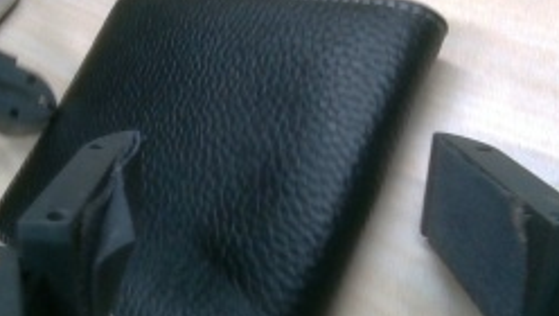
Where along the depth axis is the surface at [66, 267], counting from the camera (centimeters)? 6.7 cm.
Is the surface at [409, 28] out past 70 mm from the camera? Yes.
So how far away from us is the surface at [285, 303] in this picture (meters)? 0.111 m.
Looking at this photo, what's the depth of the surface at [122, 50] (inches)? 6.2 in.
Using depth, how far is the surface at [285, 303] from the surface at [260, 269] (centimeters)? 0.9 cm.
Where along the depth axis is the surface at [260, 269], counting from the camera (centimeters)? 11.5 cm.
